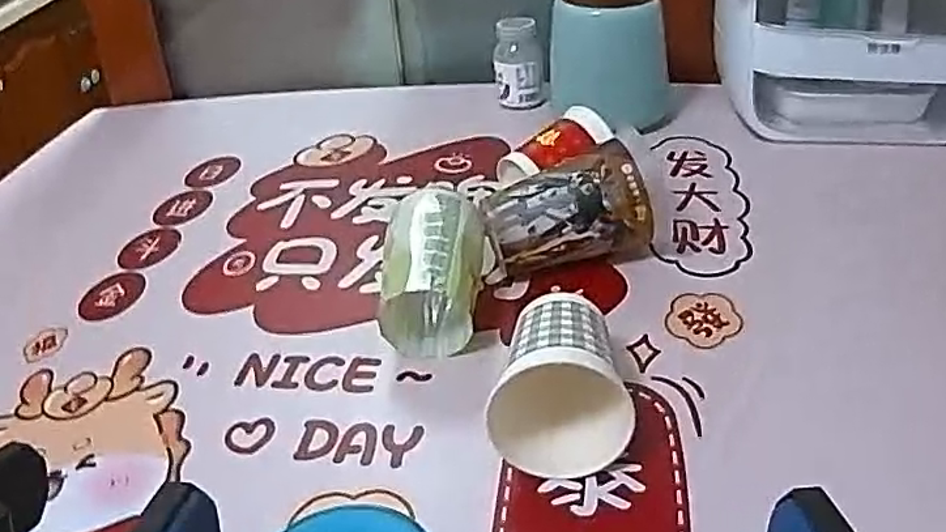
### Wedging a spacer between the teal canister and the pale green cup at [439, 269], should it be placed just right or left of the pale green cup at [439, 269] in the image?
right

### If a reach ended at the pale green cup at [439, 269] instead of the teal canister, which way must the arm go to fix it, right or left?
right

